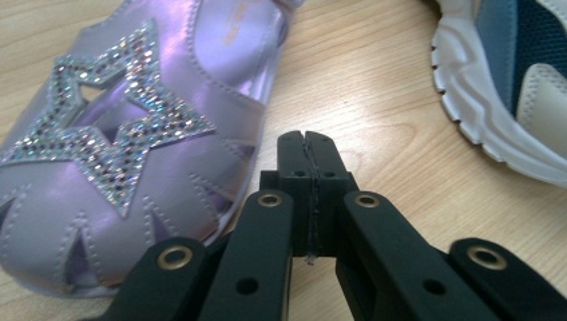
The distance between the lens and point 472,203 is 138 millimeters.
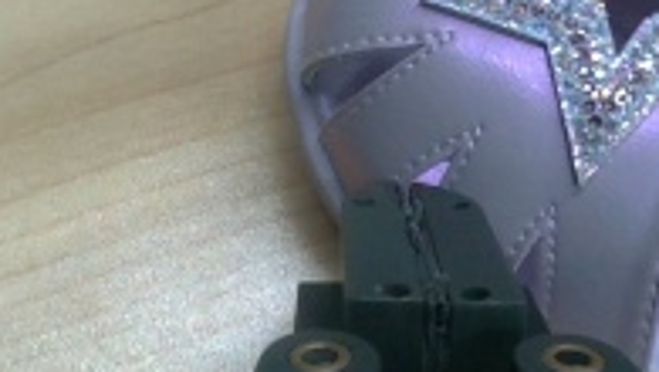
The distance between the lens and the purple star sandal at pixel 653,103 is 94 millimeters.
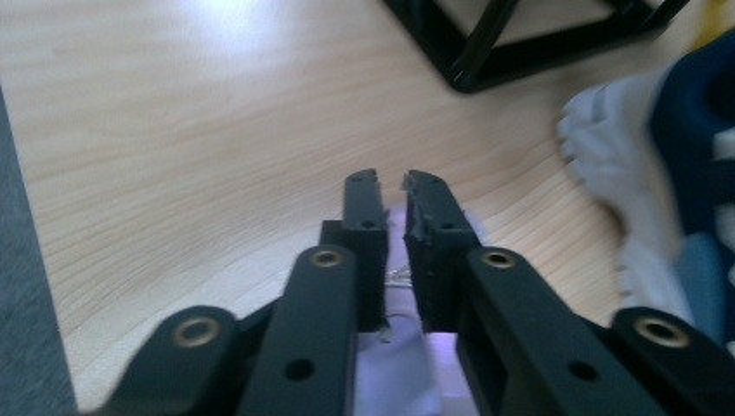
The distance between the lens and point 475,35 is 236 millimeters.
